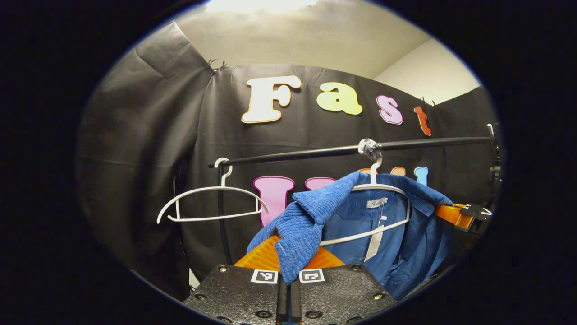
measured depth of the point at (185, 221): 0.452 meters
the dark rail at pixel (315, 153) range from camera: 0.269 meters
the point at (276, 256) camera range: 0.094 meters
